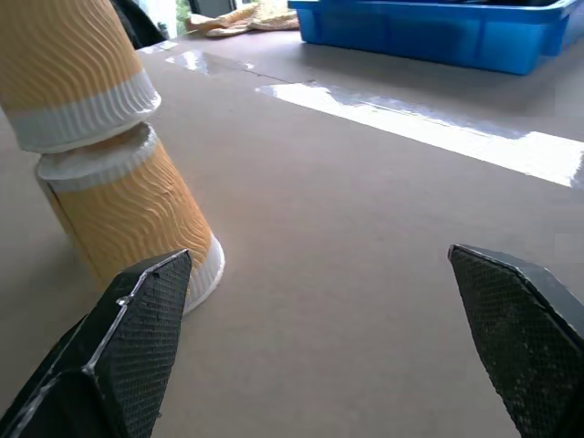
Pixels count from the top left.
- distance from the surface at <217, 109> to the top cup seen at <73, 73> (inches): 10.8
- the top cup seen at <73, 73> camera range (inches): 5.3
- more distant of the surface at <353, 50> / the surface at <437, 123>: surface at <353, 50>
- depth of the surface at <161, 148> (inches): 6.6
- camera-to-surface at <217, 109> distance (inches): 15.7
